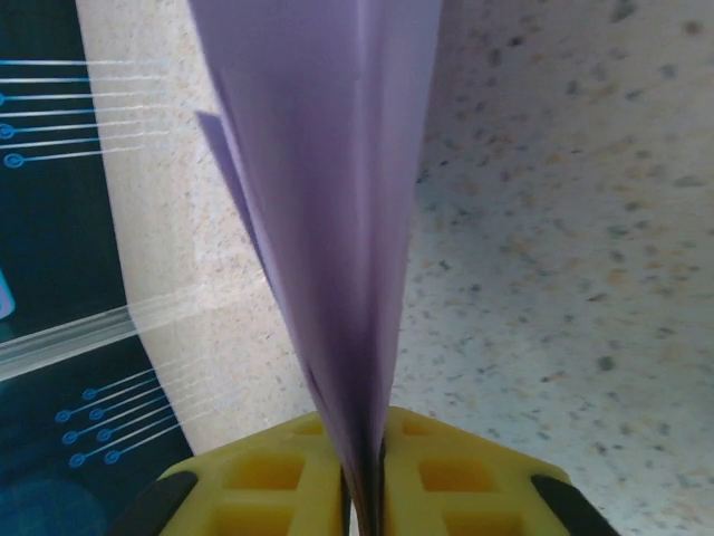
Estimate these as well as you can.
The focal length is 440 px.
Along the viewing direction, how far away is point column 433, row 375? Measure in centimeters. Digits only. 14.5
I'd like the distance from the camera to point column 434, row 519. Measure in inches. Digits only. 2.1
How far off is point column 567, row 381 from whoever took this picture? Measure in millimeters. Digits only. 106
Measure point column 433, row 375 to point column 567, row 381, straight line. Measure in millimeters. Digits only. 48
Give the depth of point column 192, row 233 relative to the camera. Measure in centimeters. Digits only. 31.5
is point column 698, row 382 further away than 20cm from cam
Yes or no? no
